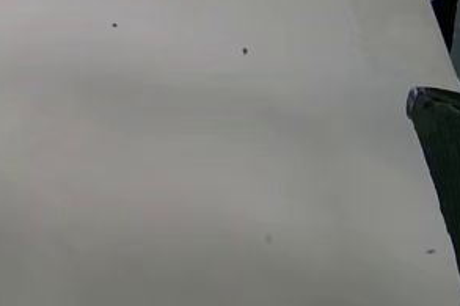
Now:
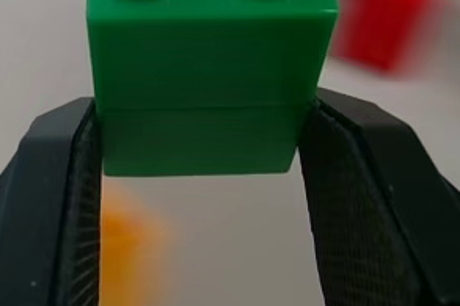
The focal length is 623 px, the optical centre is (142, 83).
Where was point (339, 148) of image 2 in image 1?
on the gripper
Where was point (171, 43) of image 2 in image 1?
moved
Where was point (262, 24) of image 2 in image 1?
moved
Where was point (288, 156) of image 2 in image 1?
on the gripper
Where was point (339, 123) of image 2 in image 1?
on the gripper
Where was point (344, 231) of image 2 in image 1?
on the gripper
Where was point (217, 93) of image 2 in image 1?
moved
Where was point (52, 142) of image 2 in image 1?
on the gripper
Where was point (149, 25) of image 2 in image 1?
moved
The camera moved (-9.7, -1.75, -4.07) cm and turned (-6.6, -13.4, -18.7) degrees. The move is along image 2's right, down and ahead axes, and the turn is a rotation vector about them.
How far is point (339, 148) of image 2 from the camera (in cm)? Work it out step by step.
In image 1: it moves with the camera, so can't triangulate
Depth by eye ≈ 8.2 cm
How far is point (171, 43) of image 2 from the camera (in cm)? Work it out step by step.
In image 1: it moved, so can't triangulate
Depth by eye ≈ 8.5 cm
